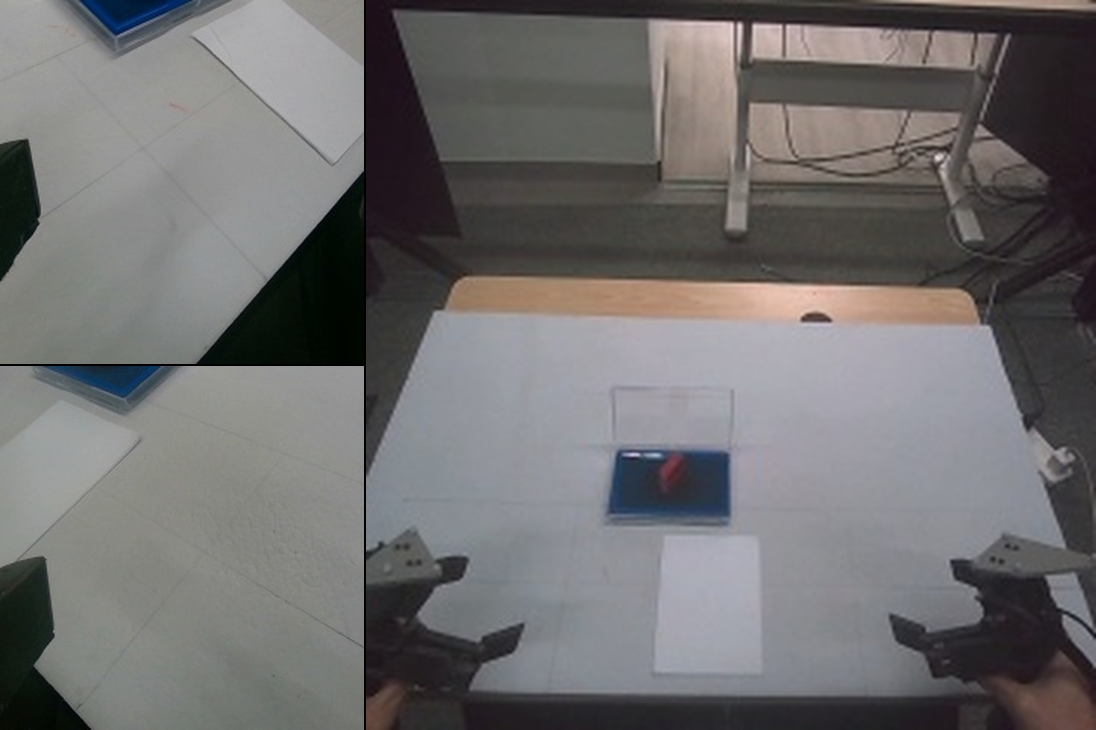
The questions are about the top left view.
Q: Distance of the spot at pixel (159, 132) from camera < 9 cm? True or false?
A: false
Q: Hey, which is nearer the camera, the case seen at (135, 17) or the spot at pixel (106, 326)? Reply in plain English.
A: Checking the case seen at (135, 17) against the spot at pixel (106, 326), the one with less depth is the spot at pixel (106, 326).
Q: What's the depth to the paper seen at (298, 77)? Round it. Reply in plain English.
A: The distance from the camera to the paper seen at (298, 77) is 26 cm.
